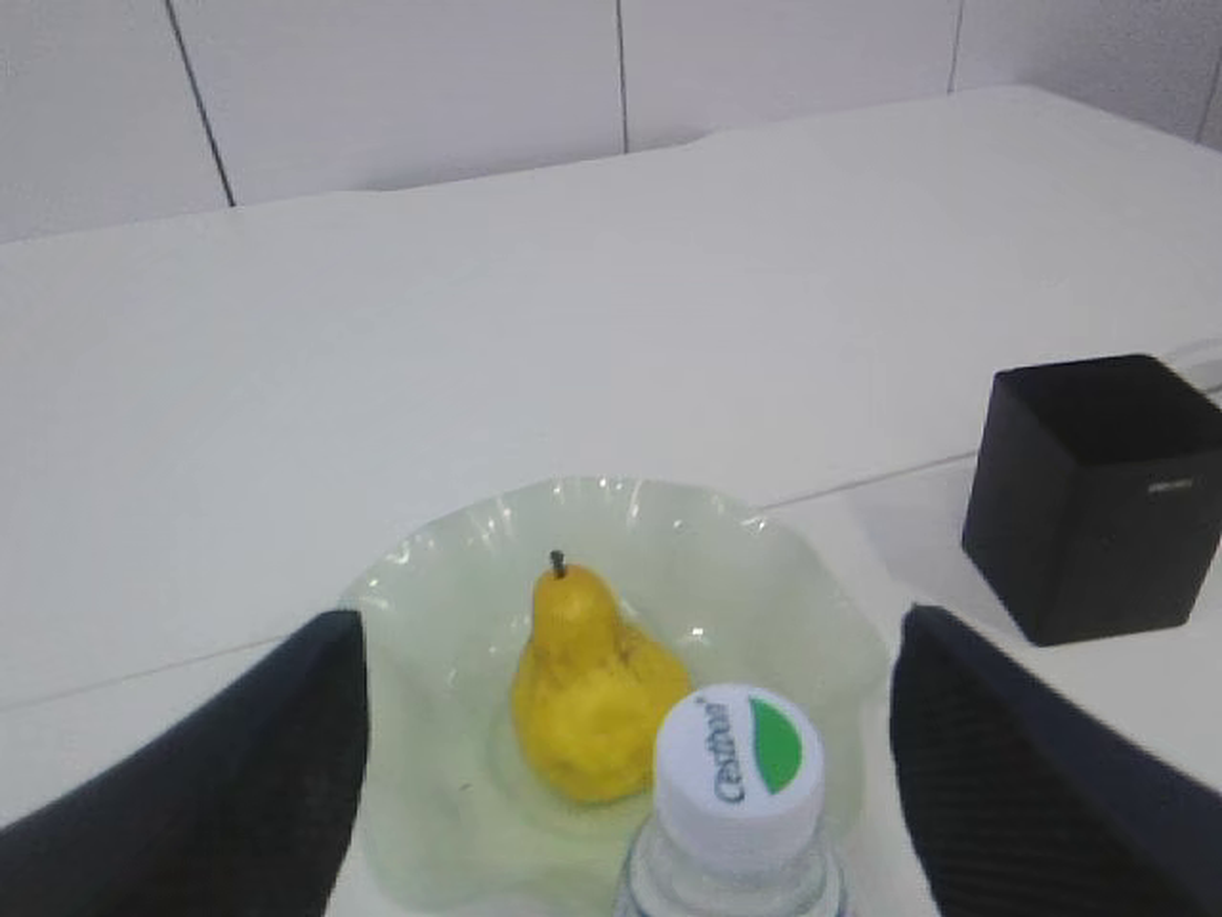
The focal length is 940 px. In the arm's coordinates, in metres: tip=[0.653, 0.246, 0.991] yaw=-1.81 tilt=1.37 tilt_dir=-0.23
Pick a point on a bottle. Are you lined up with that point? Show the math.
Bottle: at (732, 845)
Going straight down, the gripper lands: below the picture
Error right in the picture ≈ 0.019 m
Error up in the picture ≈ 0.021 m
Picture right, in the arm's axes = (cos(yaw), sin(yaw)) = (cos(-1.81), sin(-1.81)) = (-0.237, -0.972)
Picture up, in the arm's axes = (-sin(yaw), cos(yaw)) = (0.972, -0.237)
Move = error right × picture right + error up × picture up = 0.019 × (-0.237, -0.972) + 0.021 × (0.972, -0.237) = (0.016, -0.023) m
Goal = tip + move = (0.653, 0.246) + (0.016, -0.023) = (0.669, 0.223) m
Distance to move = √(0.016² + (-0.023)²) = 0.028 m
Lined up (within 0.02 m)? 0.028 ≥ 0.02, so no
